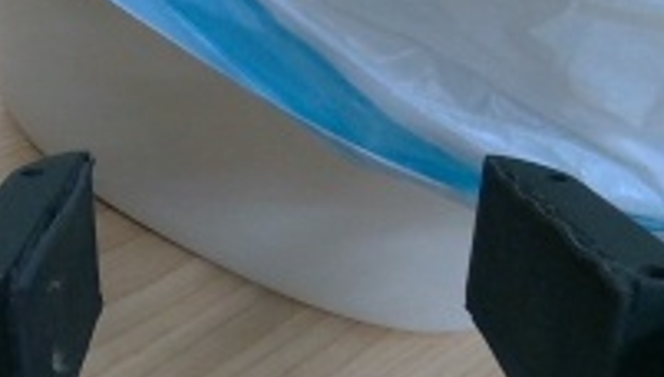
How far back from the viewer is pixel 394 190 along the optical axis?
144 millimetres

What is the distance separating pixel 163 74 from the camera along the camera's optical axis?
141 millimetres

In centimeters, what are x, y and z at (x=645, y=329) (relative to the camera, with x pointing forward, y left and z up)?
(7.9, -3.3, -1.5)

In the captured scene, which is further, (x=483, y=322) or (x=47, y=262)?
(x=483, y=322)

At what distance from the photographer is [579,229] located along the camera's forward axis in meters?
0.088

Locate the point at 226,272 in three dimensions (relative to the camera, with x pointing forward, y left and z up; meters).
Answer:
(0.186, 0.028, -0.022)

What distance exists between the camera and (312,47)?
3.96 inches

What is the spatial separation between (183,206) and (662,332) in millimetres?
117

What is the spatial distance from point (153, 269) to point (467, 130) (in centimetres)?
10.1

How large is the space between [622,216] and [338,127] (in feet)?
0.126

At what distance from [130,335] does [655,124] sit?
4.75 inches

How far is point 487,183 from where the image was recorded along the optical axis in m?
0.102

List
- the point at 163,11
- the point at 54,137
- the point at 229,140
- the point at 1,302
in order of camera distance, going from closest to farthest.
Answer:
the point at 1,302 → the point at 163,11 → the point at 229,140 → the point at 54,137

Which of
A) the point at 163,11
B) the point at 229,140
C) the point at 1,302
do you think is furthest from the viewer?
the point at 229,140

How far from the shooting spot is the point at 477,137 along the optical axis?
0.360ft

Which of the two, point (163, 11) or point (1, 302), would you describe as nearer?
point (1, 302)

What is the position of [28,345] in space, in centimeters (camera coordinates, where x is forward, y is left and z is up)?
(7.5, 3.4, -1.7)

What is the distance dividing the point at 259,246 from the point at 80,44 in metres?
0.062

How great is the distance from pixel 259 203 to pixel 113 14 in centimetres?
5.1

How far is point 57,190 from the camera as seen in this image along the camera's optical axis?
9.3cm

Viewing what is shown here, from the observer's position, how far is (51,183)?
3.73 inches

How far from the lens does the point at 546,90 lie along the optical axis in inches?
3.92

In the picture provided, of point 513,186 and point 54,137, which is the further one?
point 54,137
